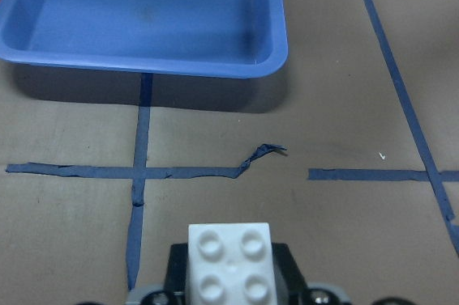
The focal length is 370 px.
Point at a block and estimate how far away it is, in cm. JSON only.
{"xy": [230, 259], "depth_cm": 14.0}
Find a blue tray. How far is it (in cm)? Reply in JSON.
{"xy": [202, 14], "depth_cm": 39.7}
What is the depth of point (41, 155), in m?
0.298
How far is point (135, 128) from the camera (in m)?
0.317
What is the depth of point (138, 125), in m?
0.318
